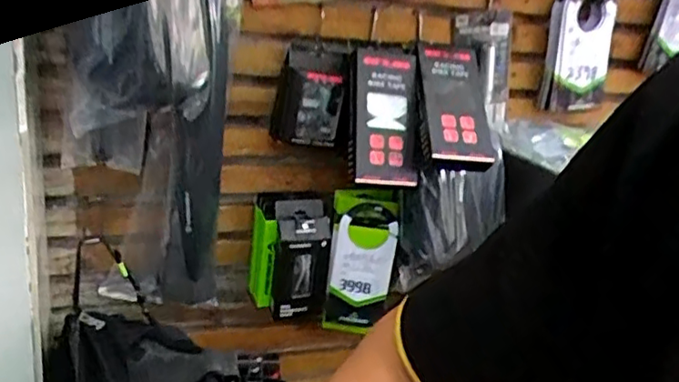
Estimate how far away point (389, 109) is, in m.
0.90
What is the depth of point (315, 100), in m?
0.91
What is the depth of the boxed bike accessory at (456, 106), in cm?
93.4
